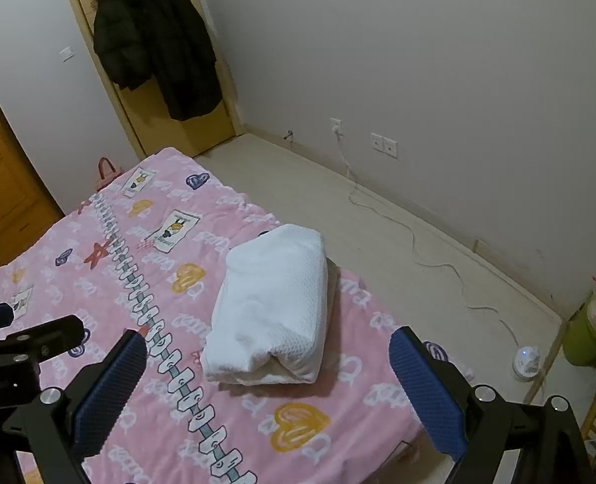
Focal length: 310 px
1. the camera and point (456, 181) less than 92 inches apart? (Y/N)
Y
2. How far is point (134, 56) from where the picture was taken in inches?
60.1
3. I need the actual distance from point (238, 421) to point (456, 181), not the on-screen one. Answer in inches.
48.4
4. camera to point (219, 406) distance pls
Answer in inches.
23.2
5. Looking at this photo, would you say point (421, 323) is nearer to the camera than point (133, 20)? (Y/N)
Y
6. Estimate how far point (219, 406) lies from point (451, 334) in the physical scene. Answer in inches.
37.0
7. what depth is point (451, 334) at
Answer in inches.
43.2
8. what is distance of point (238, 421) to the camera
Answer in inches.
22.2
